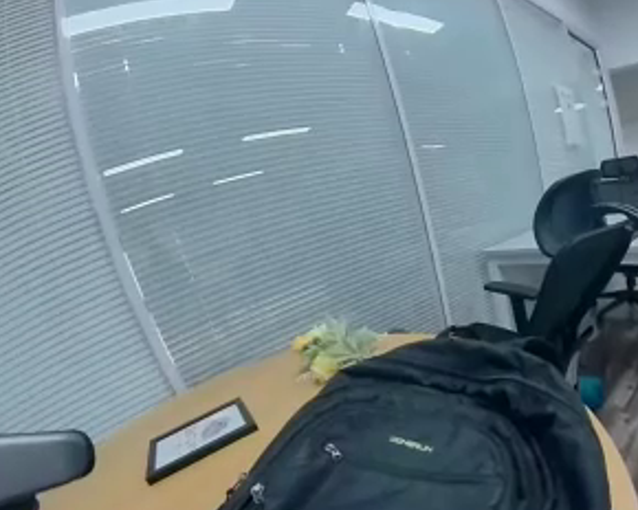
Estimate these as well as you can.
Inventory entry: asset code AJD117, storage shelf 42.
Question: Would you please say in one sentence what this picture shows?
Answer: The picture shows an office space with a dark backpack, a framed picture and some yellow flowers on a wooden table beside a striped glass partition.

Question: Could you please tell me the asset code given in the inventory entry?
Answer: Asset code AJD117

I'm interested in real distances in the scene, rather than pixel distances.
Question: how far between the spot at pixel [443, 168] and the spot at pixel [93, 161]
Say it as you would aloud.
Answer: One hundred twenty-nine centimetres

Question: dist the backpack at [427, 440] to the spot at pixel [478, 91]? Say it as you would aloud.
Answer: One hundred eighty-four centimetres

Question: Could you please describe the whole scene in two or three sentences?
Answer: A dark backpack rests on a light wooden table, alongside a black picture frame and what looks like a small bunch of yellow flowers with pale green leaves. Behind the table is a wall of glass panels with a fine horizontal striped pattern, reflecting the ceiling lights. Dark office chairs and a white desk can be seen on the right.

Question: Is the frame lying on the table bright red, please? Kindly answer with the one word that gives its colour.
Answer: Black

